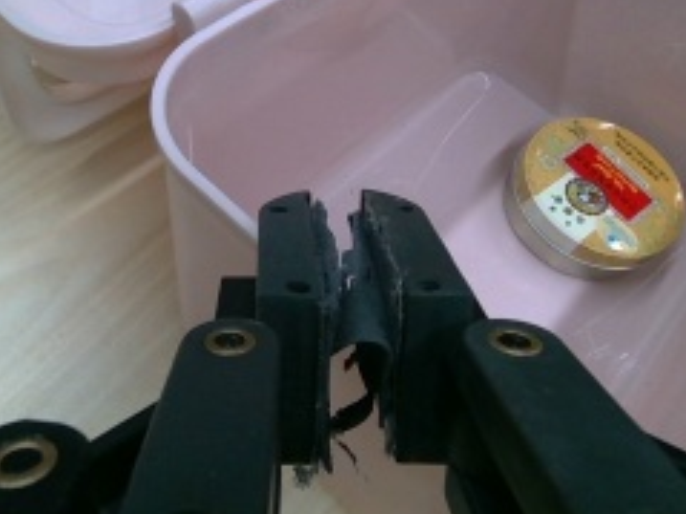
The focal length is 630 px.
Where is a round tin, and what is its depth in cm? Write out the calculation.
Position in the image: (595, 202)
Opposite edges: (532, 139), (654, 261)
Apparent size = √((654 - 532)² + (261 - 139)²) = 173 px
Real size ≈ 6.8 cm
Depth = focal length × real size / apparent size = 630 × 6.8 / 173 = 24.8 cm
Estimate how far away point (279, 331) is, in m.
0.080
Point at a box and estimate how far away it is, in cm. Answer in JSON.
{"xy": [661, 4], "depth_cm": 24.0}
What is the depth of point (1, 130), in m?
0.268
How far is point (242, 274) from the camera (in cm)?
11.6
